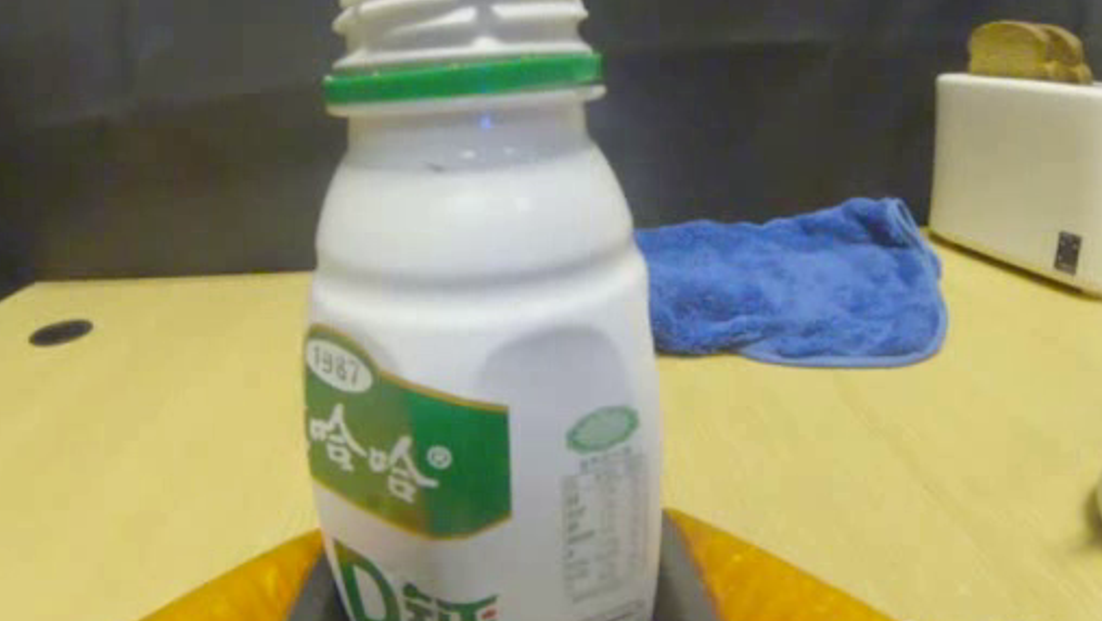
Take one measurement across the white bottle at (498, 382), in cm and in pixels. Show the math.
Actual size ~ 4.9 cm
Edges: (306, 399), (654, 370)
Size in the image = sqrt((654 - 306)**2 + (399 - 370)**2) = 349 px
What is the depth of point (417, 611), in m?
0.093
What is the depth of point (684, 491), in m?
0.263
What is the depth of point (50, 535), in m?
0.242
